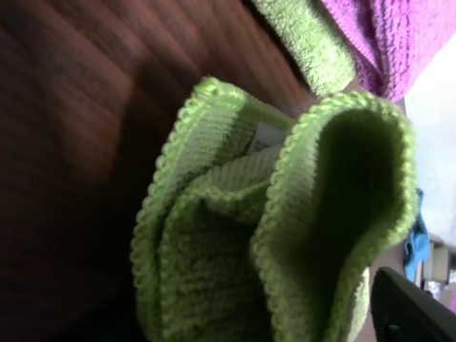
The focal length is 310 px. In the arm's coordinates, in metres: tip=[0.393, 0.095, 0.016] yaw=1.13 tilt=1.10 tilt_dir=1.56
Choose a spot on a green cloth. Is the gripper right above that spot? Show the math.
Green cloth: at (270, 222)
Where the gripper would land: (195, 263)
Error right in the image ≈ -0.020 m (measured in the arm's xy plane; from this camera angle, the point appears right of the landing spot)
Error up in the image ≈ 0.024 m
Image right, in the arm's axes = (cos(yaw), sin(yaw)) = (cos(1.13), sin(1.13)) = (0.427, 0.904)
Image up, in the arm's axes = (-sin(yaw), cos(yaw)) = (-0.904, 0.427)
Move = error right · image right + error up · image up = -0.020 · (0.427, 0.904) + 0.024 · (-0.904, 0.427) = (-0.030, -0.008) m
Goal = tip + move = (0.393, 0.095) + (-0.030, -0.008) = (0.363, 0.087) m
Distance to move = √((-0.030)² + (-0.008)²) = 0.031 m
Lined up (within 0.02 m)? 0.031 ≥ 0.02, so no
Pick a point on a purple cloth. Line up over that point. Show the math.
Purple cloth: at (396, 29)
Where the gripper would land: (195, 263)
Error right in the image ≈ 0.051 m
Error up in the image ≈ 0.088 m
Image right, in the arm's axes = (cos(yaw), sin(yaw)) = (cos(1.13), sin(1.13)) = (0.427, 0.904)
Image up, in the arm's axes = (-sin(yaw), cos(yaw)) = (-0.904, 0.427)
Move = error right · image right + error up · image up = 0.051 · (0.427, 0.904) + 0.088 · (-0.904, 0.427) = (-0.058, 0.084) m
Goal = tip + move = (0.393, 0.095) + (-0.058, 0.084) = (0.335, 0.179) m
Distance to move = √((-0.058)² + 0.084²) = 0.102 m
Lined up before moving (within 0.02 m)? 0.102 ≥ 0.02, so no
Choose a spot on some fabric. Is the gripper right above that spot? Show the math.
Fabric: at (299, 19)
Where the gripper would land: (195, 263)
Error right in the image ≈ 0.039 m
Error up in the image ≈ 0.095 m
Image right, in the arm's axes = (cos(yaw), sin(yaw)) = (cos(1.13), sin(1.13)) = (0.427, 0.904)
Image up, in the arm's axes = (-sin(yaw), cos(yaw)) = (-0.904, 0.427)
Move = error right · image right + error up · image up = 0.039 · (0.427, 0.904) + 0.095 · (-0.904, 0.427) = (-0.069, 0.076) m
Goal = tip + move = (0.393, 0.095) + (-0.069, 0.076) = (0.324, 0.171) m
Distance to move = √((-0.069)² + 0.076²) = 0.103 m
Lined up (within 0.02 m)? 0.103 ≥ 0.02, so no
